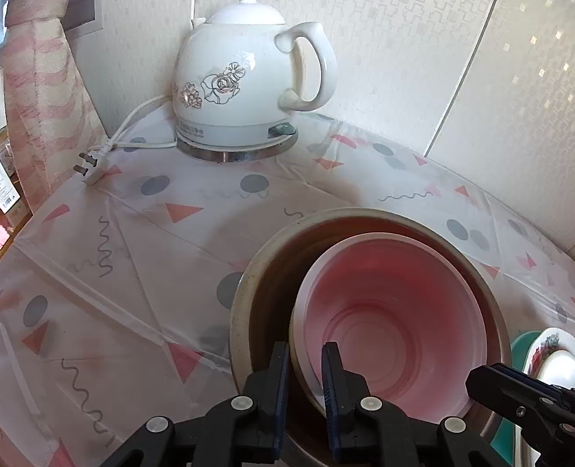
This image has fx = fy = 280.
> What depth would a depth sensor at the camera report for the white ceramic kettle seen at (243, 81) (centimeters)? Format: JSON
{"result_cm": 22.6}
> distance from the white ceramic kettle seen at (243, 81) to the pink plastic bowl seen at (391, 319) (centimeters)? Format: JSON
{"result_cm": 23.5}
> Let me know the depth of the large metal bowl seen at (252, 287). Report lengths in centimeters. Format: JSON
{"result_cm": 13.4}
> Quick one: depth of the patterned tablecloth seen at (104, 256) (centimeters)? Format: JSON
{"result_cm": 19.3}
